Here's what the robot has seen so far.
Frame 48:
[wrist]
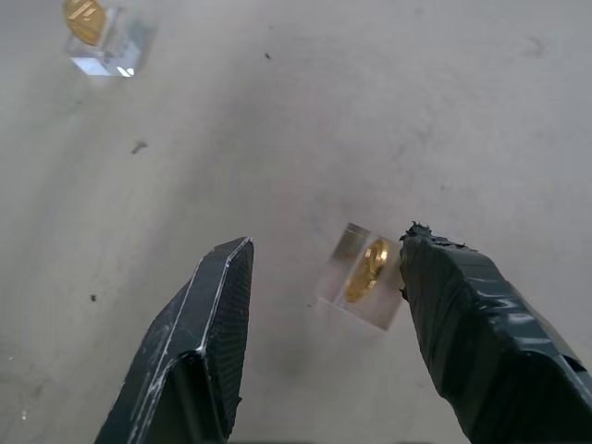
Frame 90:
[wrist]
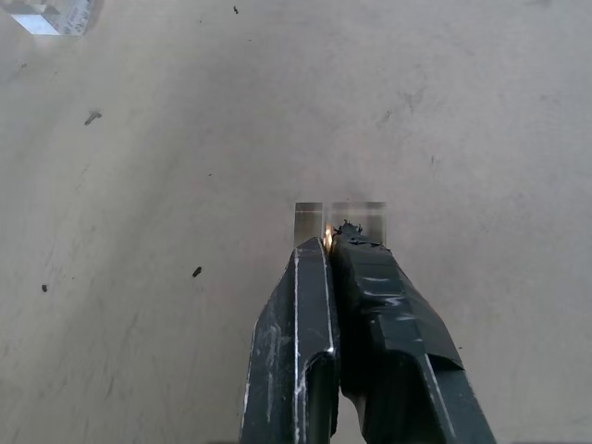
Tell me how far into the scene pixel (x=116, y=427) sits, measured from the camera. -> 11.2 cm
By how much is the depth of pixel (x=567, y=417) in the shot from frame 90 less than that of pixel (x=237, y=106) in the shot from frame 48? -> 7.6 cm
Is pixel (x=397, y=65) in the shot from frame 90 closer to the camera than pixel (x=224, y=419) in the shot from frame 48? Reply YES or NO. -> NO
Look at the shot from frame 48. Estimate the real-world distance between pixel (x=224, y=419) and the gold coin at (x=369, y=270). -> 7.2 cm
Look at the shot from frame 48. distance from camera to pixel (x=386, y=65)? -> 16.1 cm
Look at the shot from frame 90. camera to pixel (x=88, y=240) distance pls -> 14.1 cm
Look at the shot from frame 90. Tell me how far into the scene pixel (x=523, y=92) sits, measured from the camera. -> 12.8 cm
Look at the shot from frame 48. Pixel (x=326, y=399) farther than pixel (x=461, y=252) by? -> 2.8 cm
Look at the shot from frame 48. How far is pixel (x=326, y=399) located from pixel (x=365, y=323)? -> 2.6 cm
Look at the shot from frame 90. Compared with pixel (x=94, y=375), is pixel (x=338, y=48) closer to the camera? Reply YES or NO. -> NO
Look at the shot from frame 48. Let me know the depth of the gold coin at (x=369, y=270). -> 12.5 cm
